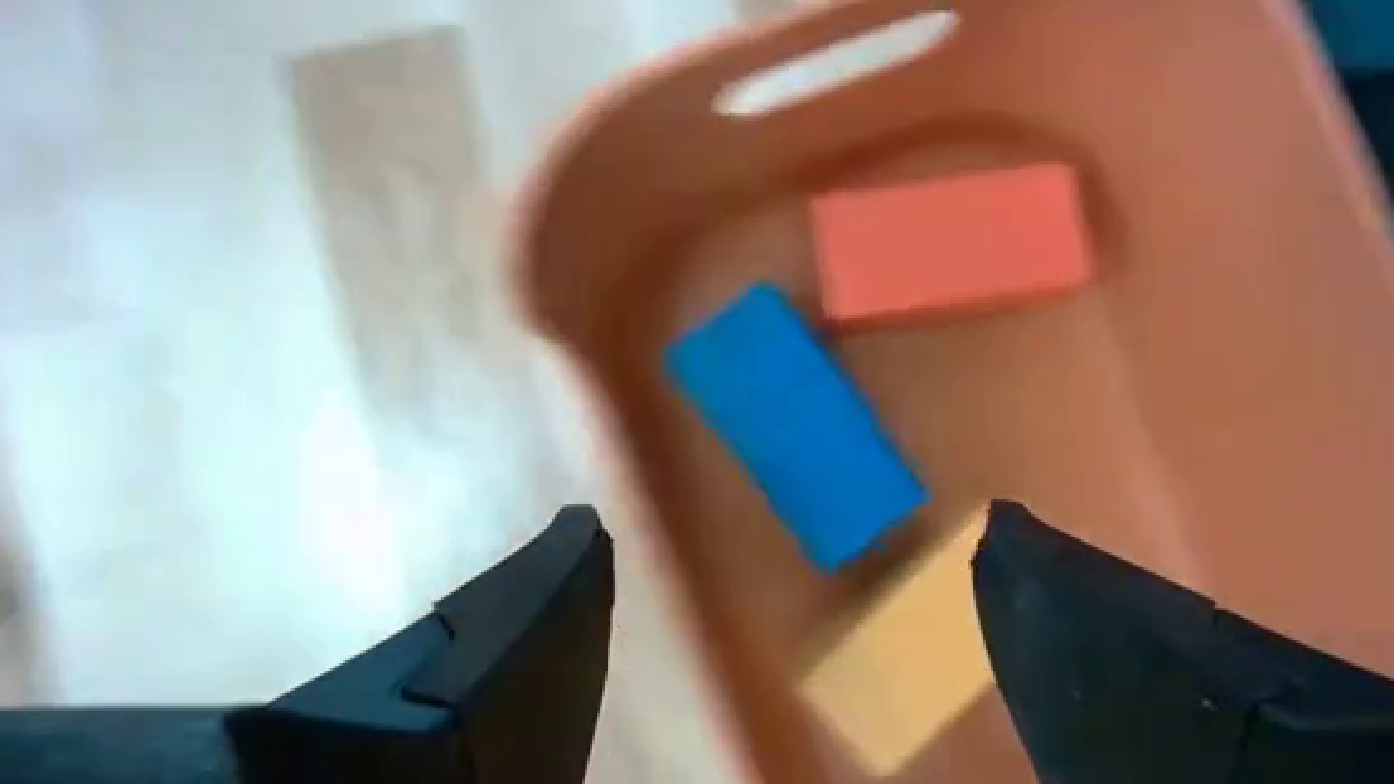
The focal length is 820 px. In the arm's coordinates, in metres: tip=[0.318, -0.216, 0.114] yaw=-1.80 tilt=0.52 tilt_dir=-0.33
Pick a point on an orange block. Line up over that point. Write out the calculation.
Orange block: at (896, 664)
Going straight down, the gripper lands at: (736, 547)
Offset right in the picture ≈ 0.033 m
Offset up in the picture ≈ -0.025 m
Picture right, in the arm's axes = (cos(yaw), sin(yaw)) = (cos(-1.80), sin(-1.80)) = (-0.227, -0.974)
Picture up, in the arm's axes = (-sin(yaw), cos(yaw)) = (0.974, -0.227)
Move = offset right * picture right + offset up * picture up = 0.033 * (-0.227, -0.974) + (-0.025) * (0.974, -0.227) = (-0.032, -0.026) m
Target = tip + move = (0.318, -0.216) + (-0.032, -0.026) = (0.286, -0.242) m
Length of the move = sqrt((-0.032)^2 + (-0.026)^2) = 0.041 m
Lined up before moving (within 0.02 m)? 0.041 >= 0.02, so no
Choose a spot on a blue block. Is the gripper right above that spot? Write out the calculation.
Blue block: at (790, 424)
Going straight down, the gripper lands at: (736, 547)
Offset right in the picture ≈ 0.009 m
Offset up in the picture ≈ 0.027 m
Picture right, in the arm's axes = (cos(yaw), sin(yaw)) = (cos(-1.80), sin(-1.80)) = (-0.227, -0.974)
Picture up, in the arm's axes = (-sin(yaw), cos(yaw)) = (0.974, -0.227)
Move = offset right * picture right + offset up * picture up = 0.009 * (-0.227, -0.974) + 0.027 * (0.974, -0.227) = (0.024, -0.015) m
Target = tip + move = (0.318, -0.216) + (0.024, -0.015) = (0.342, -0.231) m
Length of the move = sqrt(0.024^2 + (-0.015)^2) = 0.028 m
Lined up (within 0.02 m)? 0.028 >= 0.02, so no
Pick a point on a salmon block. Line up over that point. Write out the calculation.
Salmon block: at (949, 243)
Going straight down, the gripper lands at: (736, 547)
Offset right in the picture ≈ 0.046 m
Offset up in the picture ≈ 0.067 m
Picture right, in the arm's axes = (cos(yaw), sin(yaw)) = (cos(-1.80), sin(-1.80)) = (-0.227, -0.974)
Picture up, in the arm's axes = (-sin(yaw), cos(yaw)) = (0.974, -0.227)
Move = offset right * picture right + offset up * picture up = 0.046 * (-0.227, -0.974) + 0.067 * (0.974, -0.227) = (0.055, -0.060) m
Target = tip + move = (0.318, -0.216) + (0.055, -0.060) = (0.373, -0.276) m
Length of the move = sqrt(0.055^2 + (-0.060)^2) = 0.081 m
Lined up before moving (within 0.02 m)? 0.081 >= 0.02, so no
